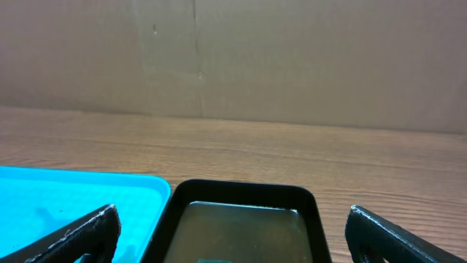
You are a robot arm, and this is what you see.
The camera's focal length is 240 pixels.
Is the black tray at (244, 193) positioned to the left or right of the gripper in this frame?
Confirmed: right.
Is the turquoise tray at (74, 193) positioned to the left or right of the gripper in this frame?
Confirmed: left.
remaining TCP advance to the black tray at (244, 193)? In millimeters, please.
201 mm from the fingertips.
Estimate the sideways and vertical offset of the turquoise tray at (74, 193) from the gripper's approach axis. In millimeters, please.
Move the gripper 253 mm to the left and 175 mm down.
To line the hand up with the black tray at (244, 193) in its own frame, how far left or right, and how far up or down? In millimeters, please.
The sideways and vertical offset from the gripper's axis to the black tray at (244, 193) is 18 mm to the right and 152 mm down.
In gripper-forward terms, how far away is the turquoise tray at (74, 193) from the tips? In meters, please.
Roughly 0.226 m ahead of the tips.
